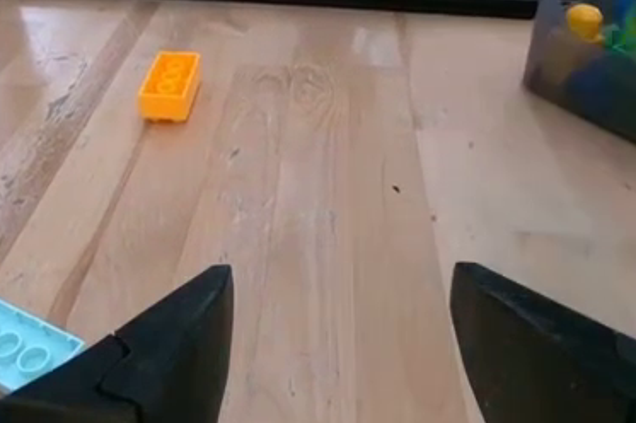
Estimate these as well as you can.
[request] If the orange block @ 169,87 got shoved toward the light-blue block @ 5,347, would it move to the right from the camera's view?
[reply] No
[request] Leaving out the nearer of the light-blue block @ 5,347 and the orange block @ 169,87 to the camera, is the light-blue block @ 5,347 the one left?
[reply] No
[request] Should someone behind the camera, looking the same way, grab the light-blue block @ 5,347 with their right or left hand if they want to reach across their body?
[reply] Right
